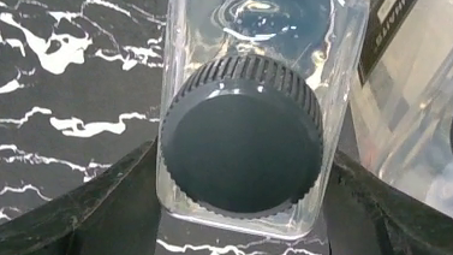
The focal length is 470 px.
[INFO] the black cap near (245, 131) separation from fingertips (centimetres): 5.4
